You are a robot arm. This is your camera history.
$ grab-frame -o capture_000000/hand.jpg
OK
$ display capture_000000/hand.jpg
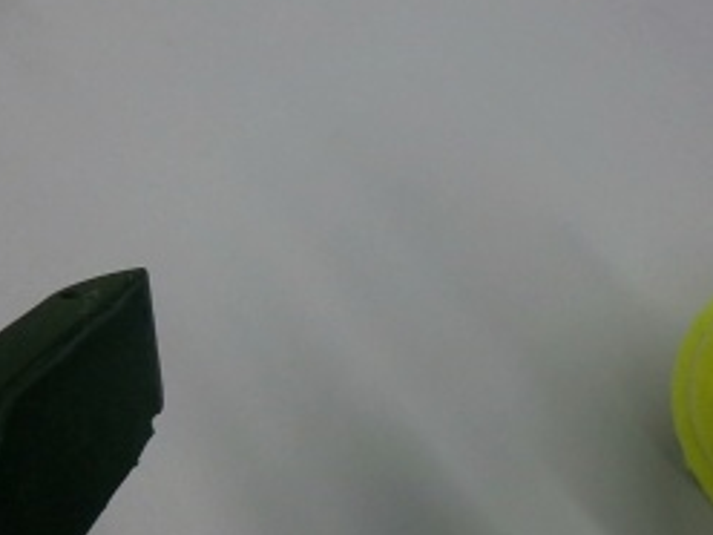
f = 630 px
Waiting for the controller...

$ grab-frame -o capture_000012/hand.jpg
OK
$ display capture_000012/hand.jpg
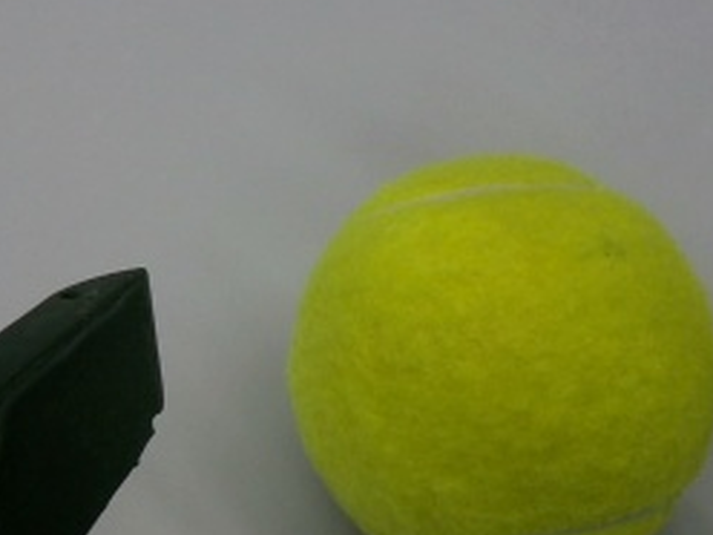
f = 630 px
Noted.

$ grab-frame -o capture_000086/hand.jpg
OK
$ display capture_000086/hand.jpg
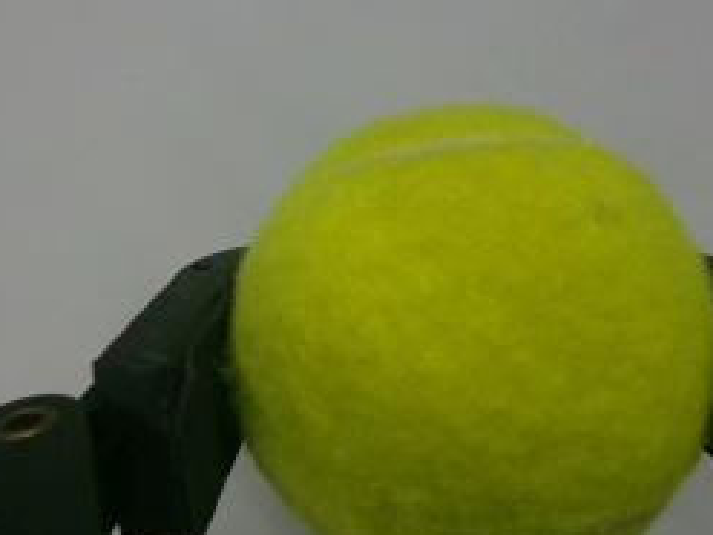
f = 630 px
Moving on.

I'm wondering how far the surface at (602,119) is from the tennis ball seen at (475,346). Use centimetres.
Approximately 17.3cm.
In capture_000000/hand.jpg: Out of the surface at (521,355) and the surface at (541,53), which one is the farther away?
The surface at (541,53) lies farther out.
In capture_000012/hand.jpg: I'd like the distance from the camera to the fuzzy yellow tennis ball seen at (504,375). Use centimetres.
The camera is 7.0cm from the fuzzy yellow tennis ball seen at (504,375).
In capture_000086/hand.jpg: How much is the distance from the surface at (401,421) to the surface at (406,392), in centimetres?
About 0.3cm.
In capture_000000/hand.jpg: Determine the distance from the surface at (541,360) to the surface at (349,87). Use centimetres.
~11.8cm
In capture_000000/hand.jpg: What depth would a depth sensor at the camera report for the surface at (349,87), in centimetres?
The camera is 22.4cm from the surface at (349,87).
